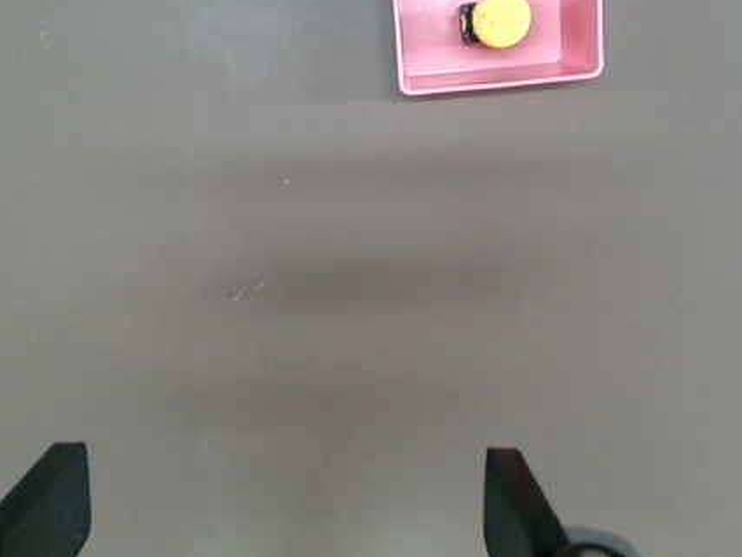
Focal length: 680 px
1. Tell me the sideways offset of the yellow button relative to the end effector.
Right by 124 millimetres.
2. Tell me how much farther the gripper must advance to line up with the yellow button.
310 millimetres.
